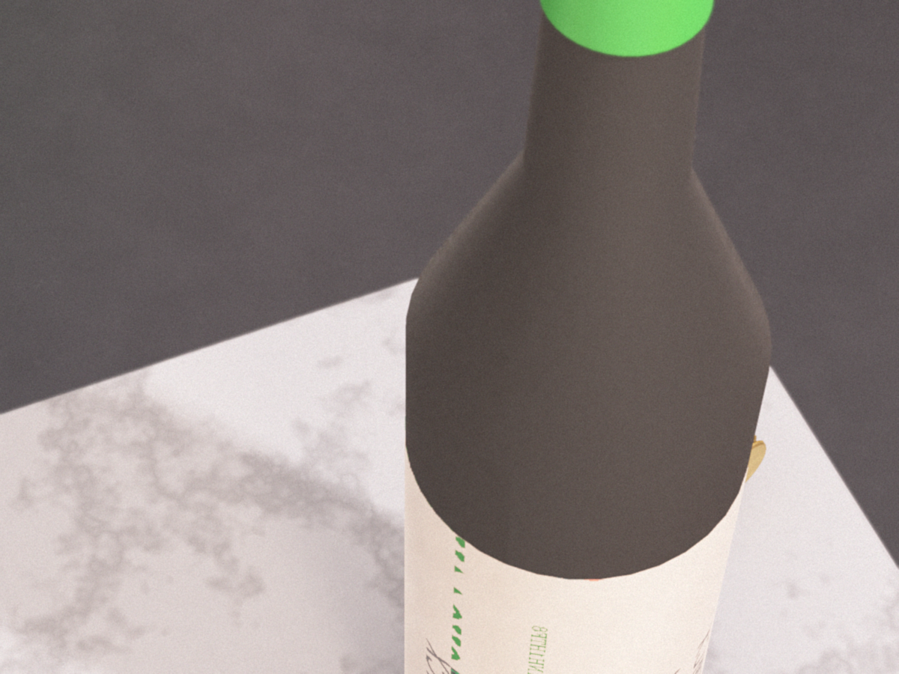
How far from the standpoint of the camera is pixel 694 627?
1.686 ft

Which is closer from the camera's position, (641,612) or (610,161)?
(610,161)

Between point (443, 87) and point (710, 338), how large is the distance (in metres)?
1.500

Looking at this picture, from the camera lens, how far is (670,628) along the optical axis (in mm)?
501

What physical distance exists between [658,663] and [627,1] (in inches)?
7.72

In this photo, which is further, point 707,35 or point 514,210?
point 707,35

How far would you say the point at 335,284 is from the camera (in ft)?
5.874

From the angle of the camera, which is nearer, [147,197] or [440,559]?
[440,559]

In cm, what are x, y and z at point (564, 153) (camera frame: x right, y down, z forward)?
(2.1, -3.3, 40.1)

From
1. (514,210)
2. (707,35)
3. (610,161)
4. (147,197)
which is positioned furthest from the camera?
(707,35)

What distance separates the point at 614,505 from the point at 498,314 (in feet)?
0.156

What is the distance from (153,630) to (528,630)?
0.174 metres

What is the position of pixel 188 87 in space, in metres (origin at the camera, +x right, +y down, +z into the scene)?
(-0.223, -0.213, 1.914)

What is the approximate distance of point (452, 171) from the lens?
1864 millimetres

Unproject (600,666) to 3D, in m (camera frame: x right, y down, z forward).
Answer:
(0.034, 0.074, 0.503)

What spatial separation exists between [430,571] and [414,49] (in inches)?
58.11

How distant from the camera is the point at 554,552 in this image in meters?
0.463

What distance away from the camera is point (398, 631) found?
0.633 meters

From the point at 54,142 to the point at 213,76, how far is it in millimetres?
150

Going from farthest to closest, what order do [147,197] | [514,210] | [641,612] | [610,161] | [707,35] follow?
1. [707,35]
2. [147,197]
3. [641,612]
4. [514,210]
5. [610,161]

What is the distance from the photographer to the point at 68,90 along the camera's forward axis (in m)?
1.911

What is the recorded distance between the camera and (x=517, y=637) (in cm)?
49.5

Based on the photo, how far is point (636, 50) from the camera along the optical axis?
376 millimetres
